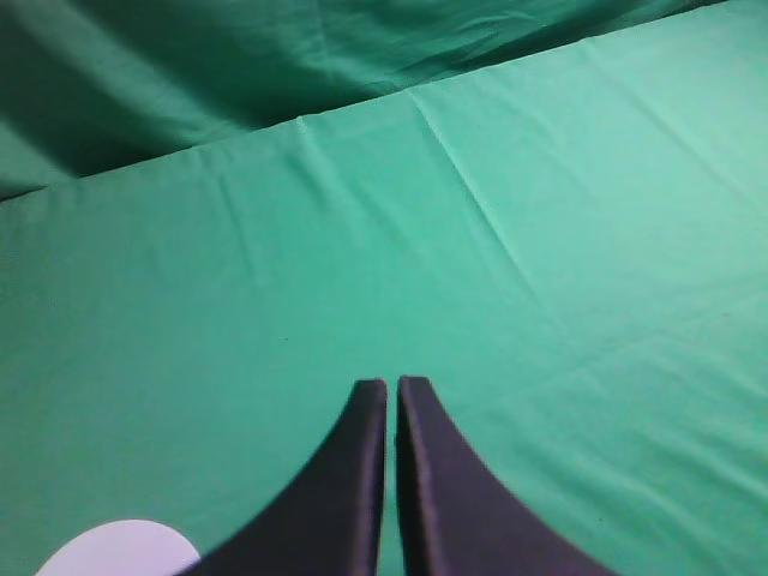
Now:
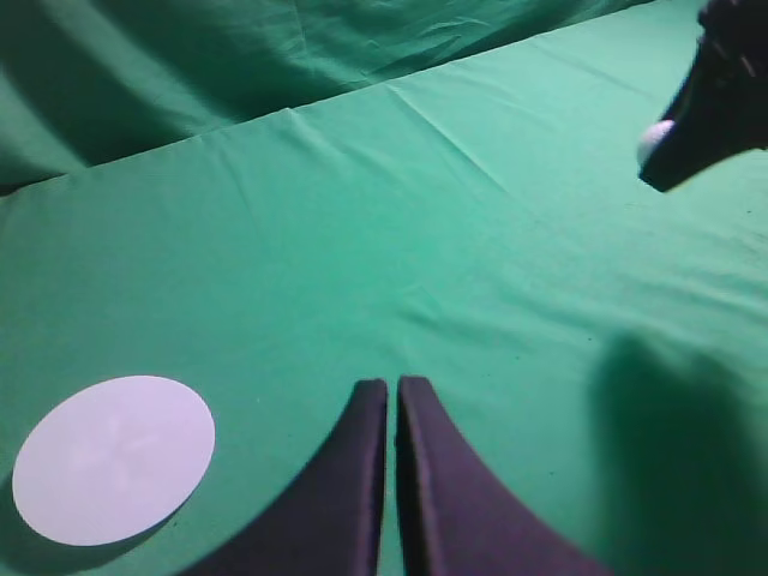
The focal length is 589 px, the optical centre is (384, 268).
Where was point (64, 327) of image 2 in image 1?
[53, 425]
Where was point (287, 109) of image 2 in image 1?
[298, 120]
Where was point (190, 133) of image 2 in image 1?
[188, 142]
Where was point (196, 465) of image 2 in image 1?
out of view
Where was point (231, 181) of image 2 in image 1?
[232, 228]
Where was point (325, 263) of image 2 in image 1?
[332, 371]
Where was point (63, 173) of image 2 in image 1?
[43, 186]
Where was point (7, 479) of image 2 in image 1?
out of view
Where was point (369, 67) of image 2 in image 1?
[394, 66]
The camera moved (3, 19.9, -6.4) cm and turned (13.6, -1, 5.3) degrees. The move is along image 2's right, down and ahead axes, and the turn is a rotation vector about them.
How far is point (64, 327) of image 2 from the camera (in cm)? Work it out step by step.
Same point in image 1: (53, 425)
Lens distortion: small
Corrected for the turn = (53, 425) rotated by (-13.6, 1, -5.3) degrees = (56, 619)
Shift in y = 619 − 327 = 292 px
Pixels from centre = 619 − 268 = 351 px
Depth = (focal length × move down − pixels from centre × move ahead) / shift = (589 × 19.9 − 351 × (-6.4)) / 292 = (11721.1 − (-2246.4)) / 292 = 13967.5 / 292 = 47.8 cm
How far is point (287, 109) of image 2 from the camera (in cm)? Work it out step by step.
Same point in image 1: (298, 120)
Lens distortion: small
Corrected for the turn = (298, 120) rotated by (-13.6, 1, -5.3) degrees = (304, 271)
Shift in y = 271 − 109 = 162 px
Pixels from centre = 271 − 268 = 3 px
Depth = (focal length × move down − pixels from centre × move ahead) / shift = (589 × 19.9 − 3 × (-6.4)) / 162 = (11721.1 − (-19.2)) / 162 = 11740.3 / 162 = 72.5 cm
